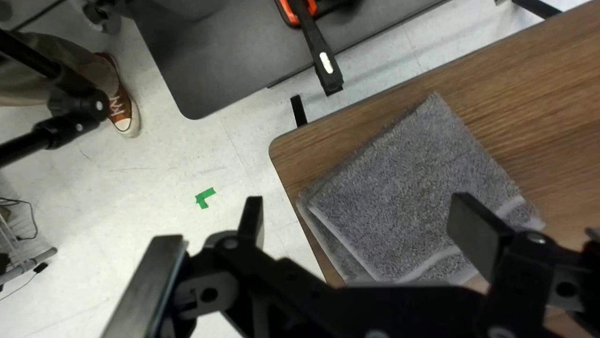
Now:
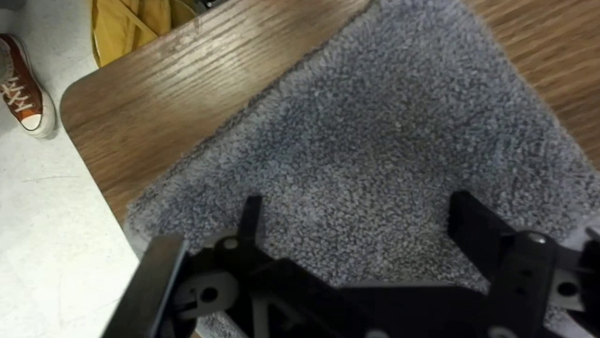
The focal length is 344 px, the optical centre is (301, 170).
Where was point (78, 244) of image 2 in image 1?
[152, 223]
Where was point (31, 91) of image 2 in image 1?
[124, 100]
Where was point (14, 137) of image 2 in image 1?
[105, 135]
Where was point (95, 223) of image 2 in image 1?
[166, 206]
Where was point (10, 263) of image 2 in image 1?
[95, 237]
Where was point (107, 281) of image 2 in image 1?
hidden
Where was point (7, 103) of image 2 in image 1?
[105, 109]
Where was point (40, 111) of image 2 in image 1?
[130, 116]
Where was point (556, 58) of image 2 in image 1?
[506, 135]
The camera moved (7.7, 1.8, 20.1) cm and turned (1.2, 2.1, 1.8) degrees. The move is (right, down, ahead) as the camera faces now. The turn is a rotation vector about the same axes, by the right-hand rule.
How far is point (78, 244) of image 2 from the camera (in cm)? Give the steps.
Match in image 1: (152, 223)
Lens distortion: small
With the camera's turn undone = (152, 223) rotated by (-1.2, -2.1, -1.8) degrees = (138, 236)
Parallax in x = 138 - 78 = 60 px
Pixels from centre = 138 - 301 = -163 px
Depth = (focal length · move right - pixels from centre · move ahead) / parallax = (344 · 7.7 - (-163) · 20.1) / 60 = (2648.8 - (-3276.3)) / 60 = 5925.1 / 60 = 98.8 cm
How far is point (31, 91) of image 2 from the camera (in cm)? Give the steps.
Match in image 1: (124, 100)
Lens distortion: small
With the camera's turn undone = (124, 100) rotated by (-1.2, -2.1, -1.8) degrees = (106, 112)
Parallax in x = 106 - 31 = 75 px
Pixels from centre = 106 - 301 = -195 px
Depth = (focal length · move right - pixels from centre · move ahead) / parallax = (344 · 7.7 - (-195) · 20.1) / 75 = (2648.8 - (-3919.5)) / 75 = 6568.3 / 75 = 87.6 cm
